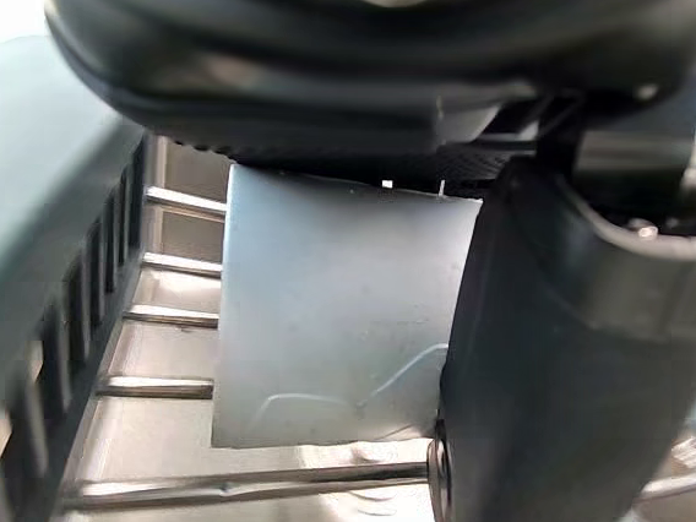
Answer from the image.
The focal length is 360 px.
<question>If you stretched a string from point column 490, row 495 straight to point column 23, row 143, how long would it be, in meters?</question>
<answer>0.127</answer>
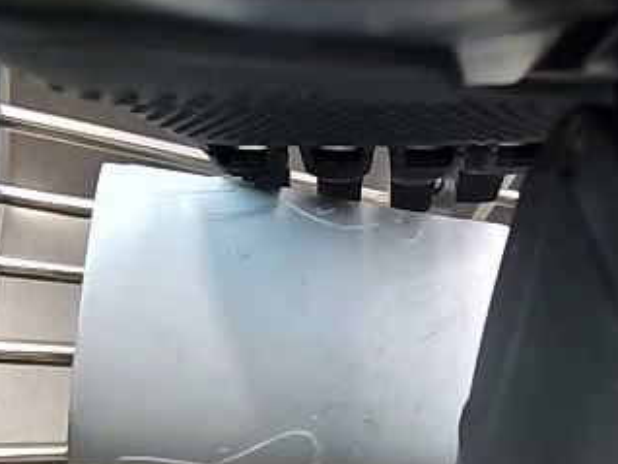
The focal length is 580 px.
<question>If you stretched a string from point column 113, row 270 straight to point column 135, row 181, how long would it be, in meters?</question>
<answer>0.020</answer>
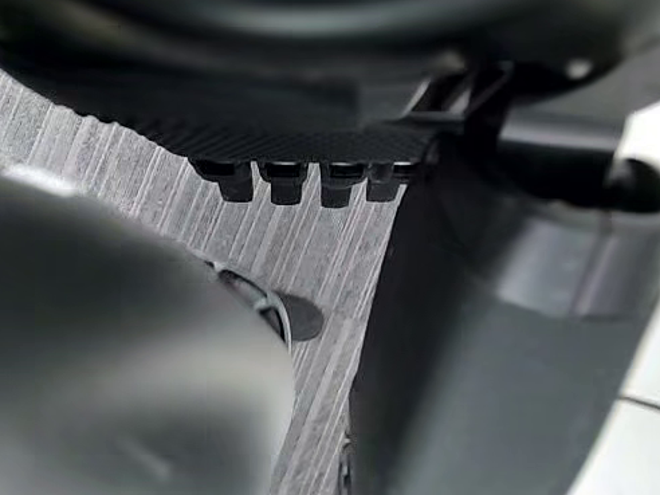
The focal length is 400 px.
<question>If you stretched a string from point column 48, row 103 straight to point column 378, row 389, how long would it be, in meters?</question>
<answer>0.707</answer>
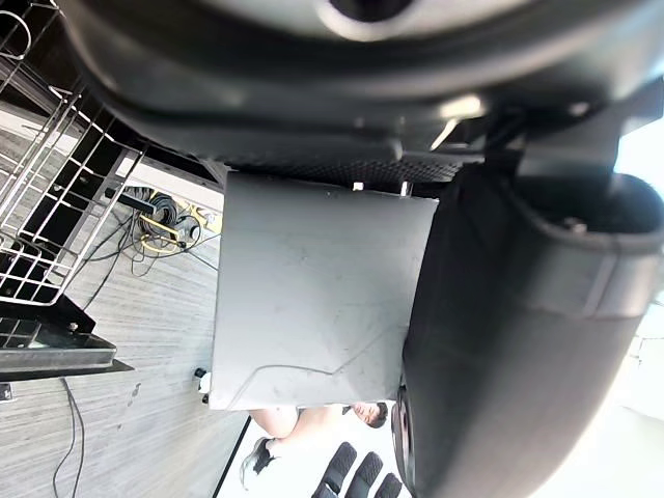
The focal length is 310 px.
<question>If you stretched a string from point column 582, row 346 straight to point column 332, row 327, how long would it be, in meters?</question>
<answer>0.057</answer>
